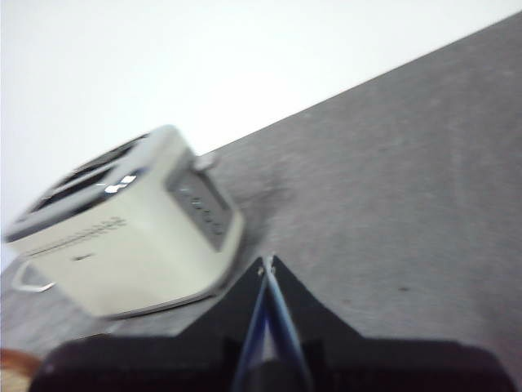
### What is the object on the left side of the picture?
A toaster.

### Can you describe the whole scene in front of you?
A cream-white toaster with a dark top sits on a grey surface on the left, and the view is tilted. Behind the surface is a plain, pale background. Dark gripper parts show at the bottom, and there is a brownish, rounded edge of something in the lower left corner.

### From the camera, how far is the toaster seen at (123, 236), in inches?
About 15.2 in.

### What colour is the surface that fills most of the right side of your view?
The surface is dark grey.

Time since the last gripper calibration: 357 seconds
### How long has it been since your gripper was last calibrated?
It has been 357 seconds since the last gripper calibration.

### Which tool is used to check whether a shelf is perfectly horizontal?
A spirit level.

